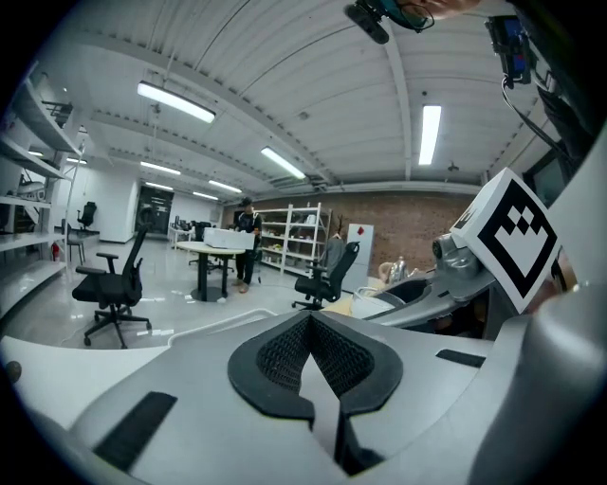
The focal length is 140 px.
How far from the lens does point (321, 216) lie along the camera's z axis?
4069mm

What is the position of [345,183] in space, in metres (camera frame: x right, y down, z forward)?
(1.103, -1.669, 3.903)

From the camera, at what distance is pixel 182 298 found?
147.7 centimetres

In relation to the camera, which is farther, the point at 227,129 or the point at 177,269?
the point at 177,269

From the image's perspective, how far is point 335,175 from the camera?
11.958ft

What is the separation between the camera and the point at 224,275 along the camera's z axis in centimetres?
195.5

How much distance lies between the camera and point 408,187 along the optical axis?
2633mm

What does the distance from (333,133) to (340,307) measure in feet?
8.55

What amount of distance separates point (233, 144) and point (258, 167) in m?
1.10

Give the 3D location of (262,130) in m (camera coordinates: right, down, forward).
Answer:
(-0.751, -1.853, 1.988)

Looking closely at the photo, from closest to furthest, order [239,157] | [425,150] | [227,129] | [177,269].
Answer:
[425,150], [227,129], [177,269], [239,157]

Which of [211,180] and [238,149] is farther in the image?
[211,180]

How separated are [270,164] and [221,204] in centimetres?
380.4

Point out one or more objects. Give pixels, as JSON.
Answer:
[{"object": "office chair", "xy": [113, 283]}]

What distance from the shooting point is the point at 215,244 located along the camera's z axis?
5.645 feet

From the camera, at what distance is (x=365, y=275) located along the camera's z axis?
108.10 inches

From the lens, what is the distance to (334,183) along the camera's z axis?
3741mm

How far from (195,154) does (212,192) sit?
8.932 feet
